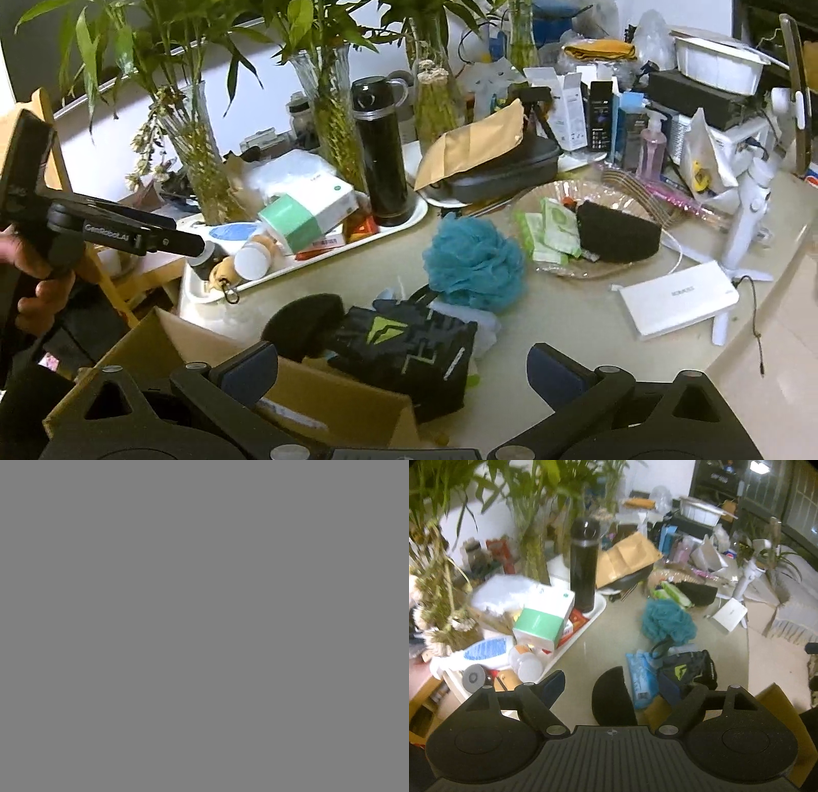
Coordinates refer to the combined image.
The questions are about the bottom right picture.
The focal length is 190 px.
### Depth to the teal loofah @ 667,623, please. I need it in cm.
Depth: 38.8 centimeters.

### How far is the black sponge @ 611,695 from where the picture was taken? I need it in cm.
31.0 centimeters or so.

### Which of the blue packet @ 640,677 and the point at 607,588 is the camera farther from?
It's the point at 607,588.

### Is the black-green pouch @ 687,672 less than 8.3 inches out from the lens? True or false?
False.

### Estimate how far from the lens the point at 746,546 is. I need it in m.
About 1.170 meters.

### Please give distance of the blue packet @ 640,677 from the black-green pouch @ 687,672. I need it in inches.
~3.8 inches

